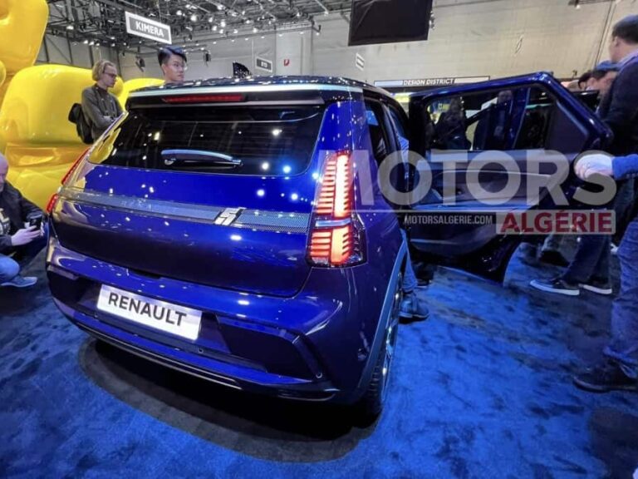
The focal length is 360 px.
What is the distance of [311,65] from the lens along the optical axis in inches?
629

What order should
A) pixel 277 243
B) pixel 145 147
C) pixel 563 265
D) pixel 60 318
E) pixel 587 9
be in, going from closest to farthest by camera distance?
pixel 277 243 < pixel 145 147 < pixel 60 318 < pixel 563 265 < pixel 587 9

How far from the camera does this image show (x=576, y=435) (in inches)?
68.4

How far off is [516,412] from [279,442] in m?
1.15

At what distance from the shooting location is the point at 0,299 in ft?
7.61

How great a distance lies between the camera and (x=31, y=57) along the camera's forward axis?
4.60 m

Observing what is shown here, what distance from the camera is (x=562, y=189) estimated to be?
2.30m

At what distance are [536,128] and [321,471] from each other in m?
3.28

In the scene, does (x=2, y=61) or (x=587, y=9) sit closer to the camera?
(x=2, y=61)

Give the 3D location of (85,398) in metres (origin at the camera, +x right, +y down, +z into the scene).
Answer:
(-1.11, 0.76, 1.58)

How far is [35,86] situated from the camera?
3607 millimetres

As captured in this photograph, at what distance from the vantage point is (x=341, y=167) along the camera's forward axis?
1.22 metres

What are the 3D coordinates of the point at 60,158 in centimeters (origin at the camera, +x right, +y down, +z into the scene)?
(-333, -104, 421)

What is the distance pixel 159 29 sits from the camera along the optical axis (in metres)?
9.75

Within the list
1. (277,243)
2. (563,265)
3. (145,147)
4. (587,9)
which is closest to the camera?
(277,243)

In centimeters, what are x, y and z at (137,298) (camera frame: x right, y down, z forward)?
(-68, 22, 126)

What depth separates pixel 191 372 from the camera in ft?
4.13

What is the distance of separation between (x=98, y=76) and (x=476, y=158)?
3.69 meters

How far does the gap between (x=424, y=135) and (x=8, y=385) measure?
307 centimetres

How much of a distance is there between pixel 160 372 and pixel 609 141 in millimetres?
2725

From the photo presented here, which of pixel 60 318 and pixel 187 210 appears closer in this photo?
pixel 187 210

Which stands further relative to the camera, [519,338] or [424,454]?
[519,338]

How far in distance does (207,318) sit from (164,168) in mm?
611
